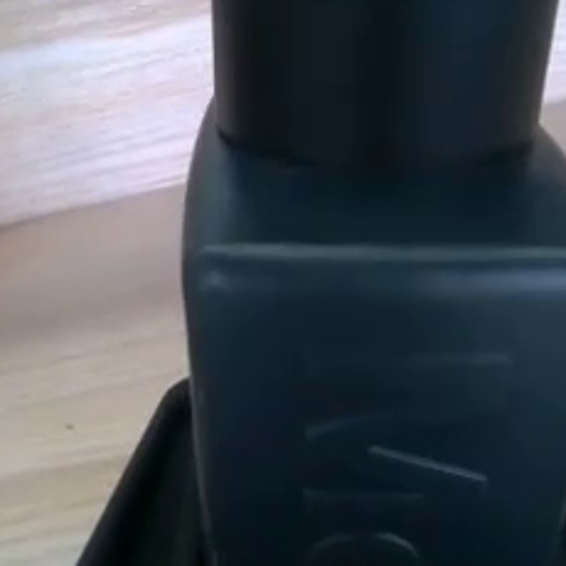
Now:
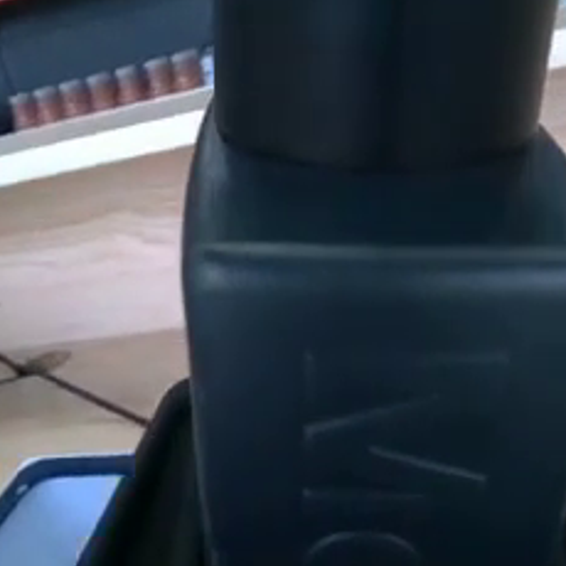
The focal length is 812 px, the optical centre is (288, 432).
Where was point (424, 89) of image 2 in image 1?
on the gripper
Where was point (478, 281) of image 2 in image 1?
on the gripper
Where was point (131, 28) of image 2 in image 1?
out of view
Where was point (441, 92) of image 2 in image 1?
on the gripper
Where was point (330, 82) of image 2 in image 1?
on the gripper
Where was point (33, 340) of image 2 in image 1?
out of view
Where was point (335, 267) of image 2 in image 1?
on the gripper
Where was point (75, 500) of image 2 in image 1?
out of view
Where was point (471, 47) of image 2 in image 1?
on the gripper
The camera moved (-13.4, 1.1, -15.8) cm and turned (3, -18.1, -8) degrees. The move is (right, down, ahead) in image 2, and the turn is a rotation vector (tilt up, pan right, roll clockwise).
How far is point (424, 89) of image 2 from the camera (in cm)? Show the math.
Match in image 1: it moves with the camera, so can't triangulate
Depth by eye: about 6.4 cm
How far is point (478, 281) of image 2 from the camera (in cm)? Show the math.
Match in image 1: it moves with the camera, so can't triangulate
Depth by eye: about 6.0 cm
